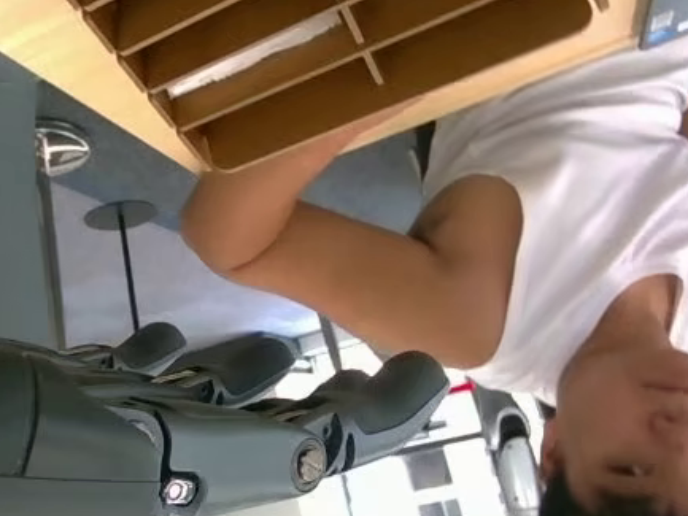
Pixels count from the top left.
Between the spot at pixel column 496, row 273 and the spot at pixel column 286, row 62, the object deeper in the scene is the spot at pixel column 496, row 273.
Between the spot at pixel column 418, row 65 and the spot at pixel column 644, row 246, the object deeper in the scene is the spot at pixel column 644, row 246.
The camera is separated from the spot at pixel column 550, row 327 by 69 cm.
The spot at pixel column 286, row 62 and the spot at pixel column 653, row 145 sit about 51 cm from each other.
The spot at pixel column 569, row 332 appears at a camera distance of 69 cm.
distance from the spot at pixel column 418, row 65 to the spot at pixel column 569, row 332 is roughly 43 cm
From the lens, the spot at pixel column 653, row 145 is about 70 cm away.
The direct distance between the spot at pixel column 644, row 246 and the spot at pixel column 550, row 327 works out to 11 cm.
